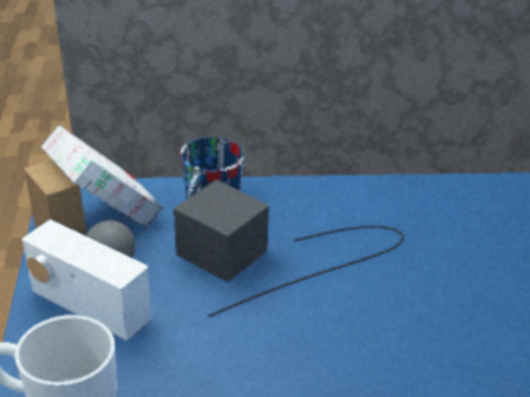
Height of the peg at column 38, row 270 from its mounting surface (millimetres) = 7
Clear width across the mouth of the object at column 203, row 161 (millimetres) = 75
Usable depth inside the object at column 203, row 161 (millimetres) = 61
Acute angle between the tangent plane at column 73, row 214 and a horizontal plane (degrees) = 90
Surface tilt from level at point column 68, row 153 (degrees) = 40
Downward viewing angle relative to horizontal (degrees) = 35
